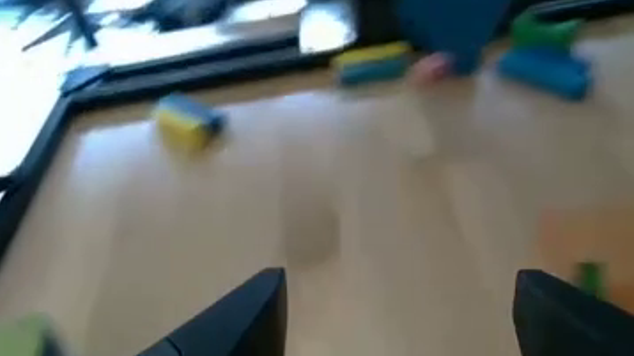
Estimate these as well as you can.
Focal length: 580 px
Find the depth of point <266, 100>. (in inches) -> 24.3 inches or so.
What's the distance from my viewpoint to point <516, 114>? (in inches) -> Estimated at 20.5 inches.
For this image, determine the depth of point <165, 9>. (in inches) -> The depth is 120.1 inches.
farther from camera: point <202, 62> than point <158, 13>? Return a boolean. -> False
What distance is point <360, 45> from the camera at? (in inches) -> It's roughly 25.5 inches from the lens.
